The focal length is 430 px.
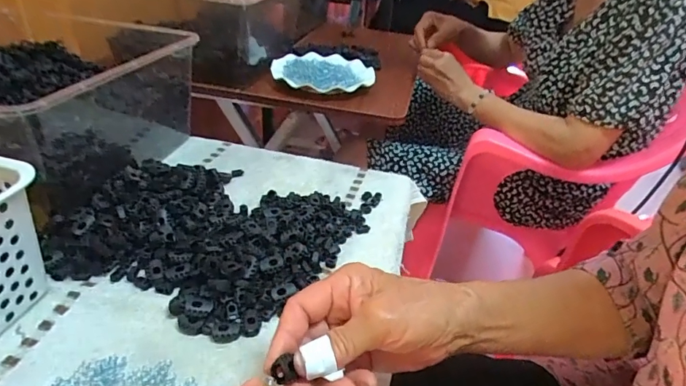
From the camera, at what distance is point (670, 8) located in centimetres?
56.9

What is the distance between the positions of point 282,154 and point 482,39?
65.4cm

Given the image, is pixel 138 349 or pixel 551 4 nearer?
pixel 138 349

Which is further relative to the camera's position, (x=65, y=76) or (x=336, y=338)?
(x=65, y=76)

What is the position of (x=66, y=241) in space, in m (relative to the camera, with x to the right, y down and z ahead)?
(-0.254, 0.045, 0.407)

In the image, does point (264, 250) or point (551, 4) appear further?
point (551, 4)

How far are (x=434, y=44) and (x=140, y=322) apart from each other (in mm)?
723

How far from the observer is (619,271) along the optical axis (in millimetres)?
347

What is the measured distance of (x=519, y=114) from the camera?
2.417 feet

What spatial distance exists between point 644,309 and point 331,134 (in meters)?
1.016

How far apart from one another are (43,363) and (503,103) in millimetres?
721

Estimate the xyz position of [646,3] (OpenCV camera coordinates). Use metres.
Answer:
(0.431, -0.269, 0.596)

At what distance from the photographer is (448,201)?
0.836 metres

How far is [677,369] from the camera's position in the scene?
9.93 inches

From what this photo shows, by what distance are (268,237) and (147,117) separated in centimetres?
29.0

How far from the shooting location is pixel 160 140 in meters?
0.618

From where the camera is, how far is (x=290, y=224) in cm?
45.1

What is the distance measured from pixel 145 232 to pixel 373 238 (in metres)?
0.230

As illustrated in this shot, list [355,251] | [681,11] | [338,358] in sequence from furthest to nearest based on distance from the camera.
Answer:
1. [681,11]
2. [355,251]
3. [338,358]

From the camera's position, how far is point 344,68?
796mm

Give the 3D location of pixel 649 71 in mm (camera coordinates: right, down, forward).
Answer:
(438, -173, 600)

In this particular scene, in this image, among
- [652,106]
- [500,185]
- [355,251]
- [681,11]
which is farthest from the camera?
[500,185]

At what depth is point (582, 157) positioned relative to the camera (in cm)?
66.8
